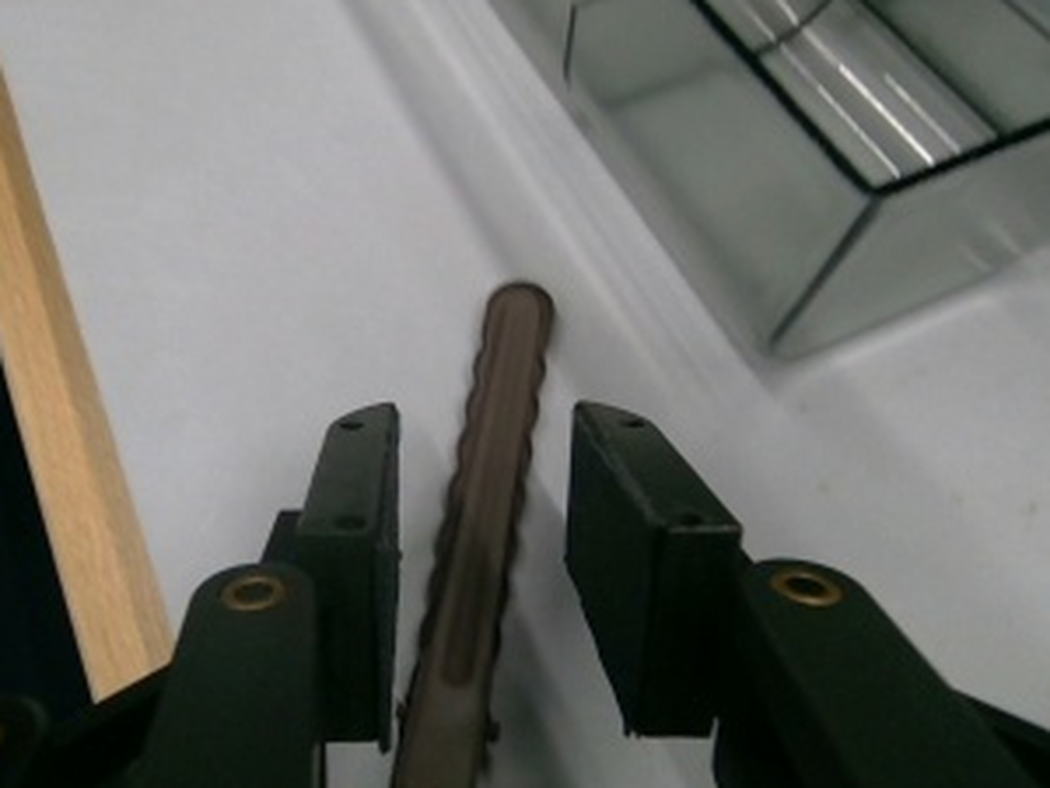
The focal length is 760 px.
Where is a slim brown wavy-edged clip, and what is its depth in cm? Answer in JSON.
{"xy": [477, 520], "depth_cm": 10.8}
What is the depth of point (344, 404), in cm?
12.1
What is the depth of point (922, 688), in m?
0.051
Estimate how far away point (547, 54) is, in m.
0.151
